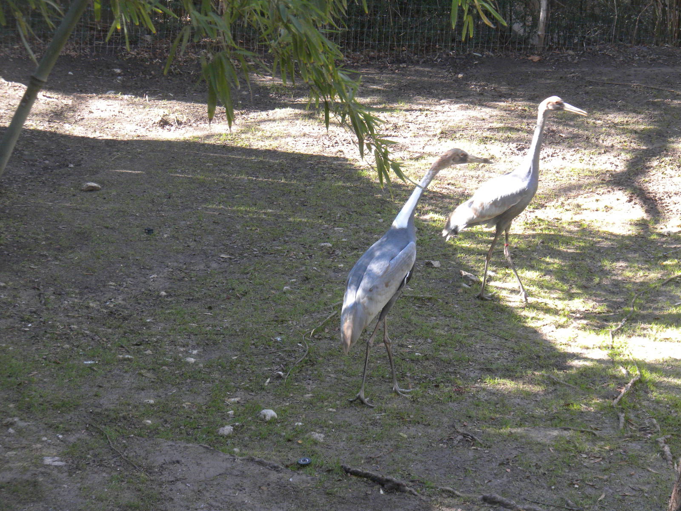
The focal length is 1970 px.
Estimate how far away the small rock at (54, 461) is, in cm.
844.9
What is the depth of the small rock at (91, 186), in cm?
1285.0
